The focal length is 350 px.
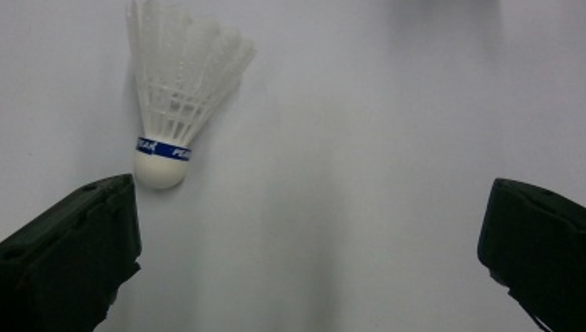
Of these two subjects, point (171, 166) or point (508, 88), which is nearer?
point (171, 166)

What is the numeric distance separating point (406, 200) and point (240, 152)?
0.091 metres

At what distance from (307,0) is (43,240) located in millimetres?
201

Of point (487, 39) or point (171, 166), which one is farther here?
point (487, 39)

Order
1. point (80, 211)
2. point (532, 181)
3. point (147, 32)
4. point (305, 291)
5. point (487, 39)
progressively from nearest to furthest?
point (80, 211)
point (147, 32)
point (305, 291)
point (532, 181)
point (487, 39)

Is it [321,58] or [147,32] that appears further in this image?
[321,58]

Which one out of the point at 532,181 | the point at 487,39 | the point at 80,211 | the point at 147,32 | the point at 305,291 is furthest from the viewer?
the point at 487,39

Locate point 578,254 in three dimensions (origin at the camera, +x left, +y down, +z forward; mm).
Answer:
(-53, 17, 67)

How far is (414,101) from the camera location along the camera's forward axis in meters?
0.200

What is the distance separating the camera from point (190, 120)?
162mm

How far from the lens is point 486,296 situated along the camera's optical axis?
173mm

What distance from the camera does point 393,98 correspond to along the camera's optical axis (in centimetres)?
20.0

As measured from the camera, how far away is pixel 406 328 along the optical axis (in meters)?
0.166

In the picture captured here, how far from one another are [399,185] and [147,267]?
0.135 m

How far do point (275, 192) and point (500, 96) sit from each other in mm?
141

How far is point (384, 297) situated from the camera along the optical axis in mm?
169

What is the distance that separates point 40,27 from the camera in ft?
0.658

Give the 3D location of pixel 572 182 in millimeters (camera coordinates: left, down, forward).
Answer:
(-150, 9, 192)

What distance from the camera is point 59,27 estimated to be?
0.201 meters

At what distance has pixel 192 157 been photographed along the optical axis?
0.601 feet

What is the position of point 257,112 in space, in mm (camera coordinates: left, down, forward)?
(20, -29, 193)

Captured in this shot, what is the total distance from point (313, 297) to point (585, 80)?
201 millimetres

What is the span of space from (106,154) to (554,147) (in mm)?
245
